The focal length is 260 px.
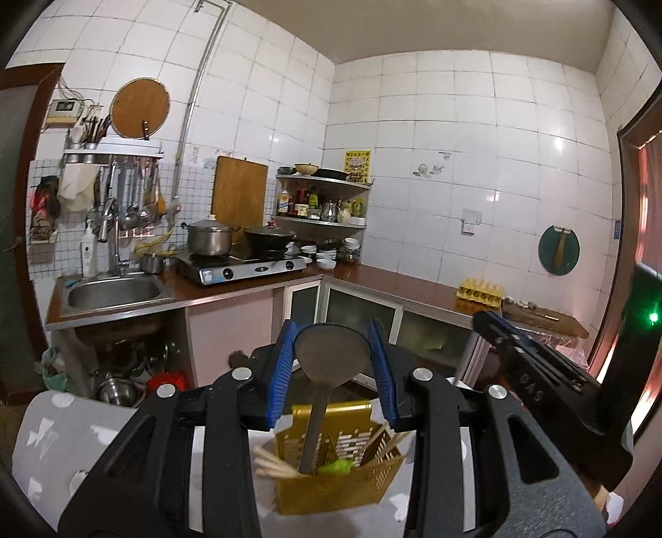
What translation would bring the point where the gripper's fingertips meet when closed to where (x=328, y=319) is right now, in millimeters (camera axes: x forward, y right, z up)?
(1551, -18, -336)

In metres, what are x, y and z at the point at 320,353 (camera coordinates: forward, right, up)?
(0.114, -0.005, -0.042)

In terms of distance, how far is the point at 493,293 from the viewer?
130.6cm

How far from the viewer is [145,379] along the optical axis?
1.037 m

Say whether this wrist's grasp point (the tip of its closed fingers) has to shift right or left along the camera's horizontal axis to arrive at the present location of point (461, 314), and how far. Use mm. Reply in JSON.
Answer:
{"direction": "right", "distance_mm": 654}

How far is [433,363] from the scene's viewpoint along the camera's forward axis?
1.304m

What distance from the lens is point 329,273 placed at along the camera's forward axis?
1.674 meters

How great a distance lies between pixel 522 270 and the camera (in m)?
1.389

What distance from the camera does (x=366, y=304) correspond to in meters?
1.492

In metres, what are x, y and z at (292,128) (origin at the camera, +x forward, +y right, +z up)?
(1.877, -0.318, 1.115)

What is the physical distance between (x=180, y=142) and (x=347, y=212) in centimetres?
130.7

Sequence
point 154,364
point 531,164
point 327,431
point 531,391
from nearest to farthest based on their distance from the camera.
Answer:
point 531,391
point 327,431
point 154,364
point 531,164

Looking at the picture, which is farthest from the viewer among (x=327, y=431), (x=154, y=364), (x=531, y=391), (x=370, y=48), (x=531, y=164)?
(x=370, y=48)

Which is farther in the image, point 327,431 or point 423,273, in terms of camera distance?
point 423,273

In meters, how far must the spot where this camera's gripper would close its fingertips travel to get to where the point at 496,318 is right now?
0.137

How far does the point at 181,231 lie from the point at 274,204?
0.790 m

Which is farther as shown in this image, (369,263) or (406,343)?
(369,263)

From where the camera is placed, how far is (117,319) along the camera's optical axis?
64.3cm

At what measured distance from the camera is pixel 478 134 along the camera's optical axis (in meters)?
1.457

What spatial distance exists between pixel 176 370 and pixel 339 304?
1.052 meters

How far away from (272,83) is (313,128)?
59.2 centimetres

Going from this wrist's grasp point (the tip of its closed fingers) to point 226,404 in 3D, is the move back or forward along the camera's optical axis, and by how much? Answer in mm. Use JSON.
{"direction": "back", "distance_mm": 67}

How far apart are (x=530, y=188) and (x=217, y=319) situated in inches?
80.68

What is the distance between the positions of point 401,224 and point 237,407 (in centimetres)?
194.4

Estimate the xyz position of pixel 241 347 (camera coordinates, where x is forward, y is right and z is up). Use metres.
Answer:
(1.261, -0.482, -0.447)

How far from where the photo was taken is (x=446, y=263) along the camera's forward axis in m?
1.720
